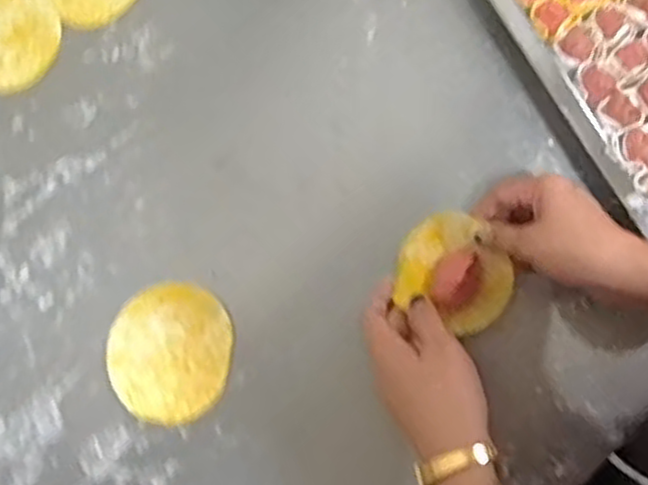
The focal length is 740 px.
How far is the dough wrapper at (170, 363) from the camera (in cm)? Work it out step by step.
Edges: (169, 282), (169, 427)
Physical size: about 10.2 cm
Size in the image = 427 - 282 = 145 px
Distance = focal length * physical size / size in the image = 740 * 10.2 / 145 = 52.1 cm
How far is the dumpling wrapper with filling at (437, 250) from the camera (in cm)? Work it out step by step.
Edges: (402, 245), (512, 299)
Physical size: about 8.4 cm
Size in the image = sqrt((512 - 402)^2 + (299 - 245)^2) = 123 px
Distance = focal length * physical size / size in the image = 740 * 8.4 / 123 = 50.5 cm
